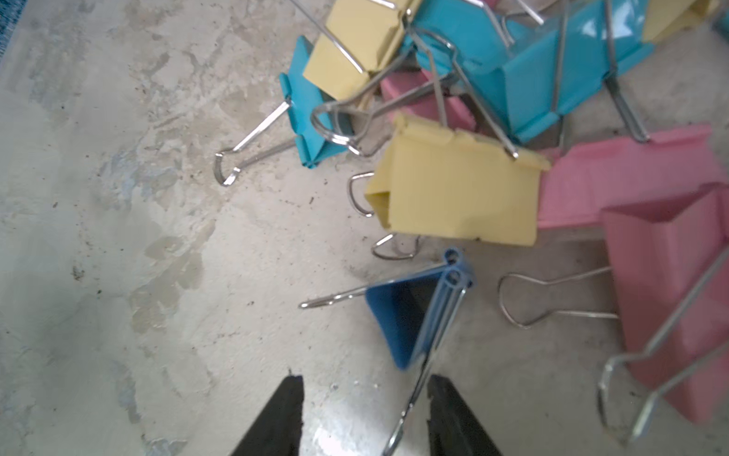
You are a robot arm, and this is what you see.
Determine the distance from the point at 628,304 to the point at 619,142. (in millimetres)
45 mm
Along the viewing direction, how far away is the point at 257,396? (in millimetres)
145 mm
What distance is the point at 628,304 from the camera at? (in millimetres)
88 mm
What is the distance between the camera and the point at 182,140? (in millimetres)
190 mm
From where this photo was taken, how far away is the point at 87,266? (in millimetres)
204 mm
